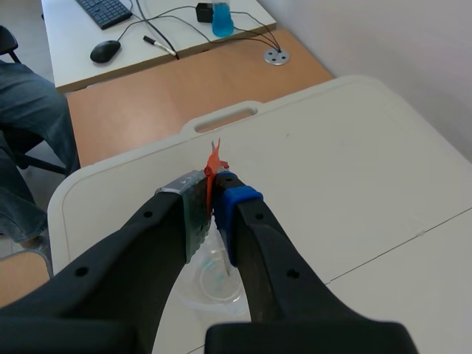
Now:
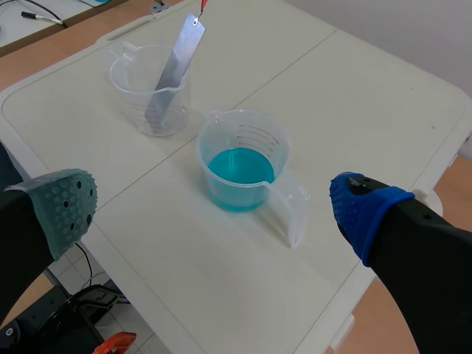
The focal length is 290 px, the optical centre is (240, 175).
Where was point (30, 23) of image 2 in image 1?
[148, 48]
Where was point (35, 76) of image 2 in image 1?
[108, 162]
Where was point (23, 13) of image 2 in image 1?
[145, 37]
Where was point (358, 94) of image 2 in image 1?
out of view
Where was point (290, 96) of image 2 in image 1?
[395, 296]
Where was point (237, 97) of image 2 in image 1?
[321, 273]
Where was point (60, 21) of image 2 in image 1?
[174, 52]
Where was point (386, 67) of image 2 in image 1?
out of view
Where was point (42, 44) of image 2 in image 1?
[150, 73]
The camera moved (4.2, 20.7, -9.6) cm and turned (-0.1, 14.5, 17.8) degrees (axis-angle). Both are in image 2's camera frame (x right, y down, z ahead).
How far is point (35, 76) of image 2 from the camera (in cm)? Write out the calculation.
In image 1: (108, 162)
Lens distortion: small
Without the rotation = (108, 162) rotated by (0.1, -14.5, -17.8) degrees = (9, 220)
Parallax in y = 220 − 76 = 144 px
Pixels from centre = 220 − 175 = 45 px
Depth = (focal length × move down − pixels from centre × move ahead) / parallax = (290 × 20.7 − 45 × (-9.6)) / 144 = (6003 − (-432)) / 144 = 6435 / 144 = 44.7 cm
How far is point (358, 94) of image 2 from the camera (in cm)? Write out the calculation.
In image 1: out of view, so can't triangulate
Estimated depth ≈ 44.8 cm
